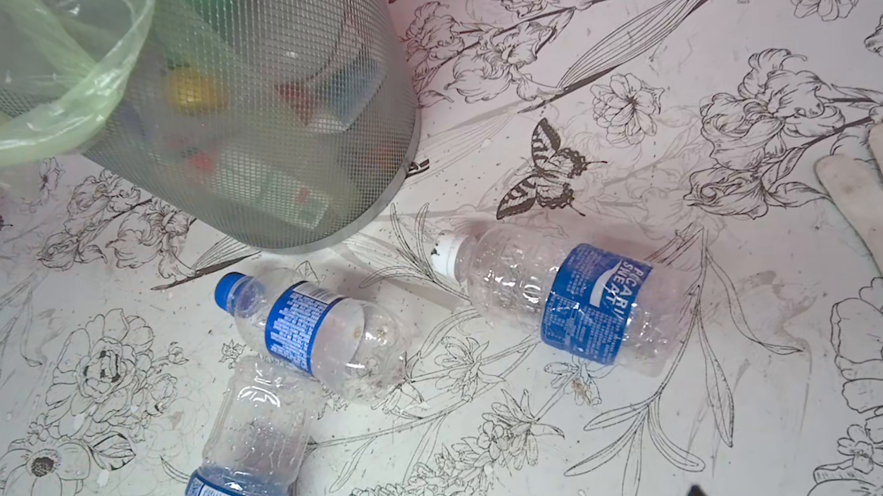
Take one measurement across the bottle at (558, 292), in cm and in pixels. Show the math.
Physical size ≈ 6.0 cm
Opposite edges: (544, 341), (573, 242)
Apparent size = √((573 - 544)² + (341 - 242)²) = 103 px
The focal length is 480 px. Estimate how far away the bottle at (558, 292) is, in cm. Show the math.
Distance = focal length × physical size / apparent size = 480 × 6.0 / 103 = 28.0 cm
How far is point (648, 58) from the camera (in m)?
0.39
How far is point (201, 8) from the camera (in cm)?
20.6
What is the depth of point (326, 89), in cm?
29.1
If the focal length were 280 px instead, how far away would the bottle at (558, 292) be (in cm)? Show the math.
Distance = focal length × physical size / apparent size = 280 × 6.0 / 103 = 16.3 cm
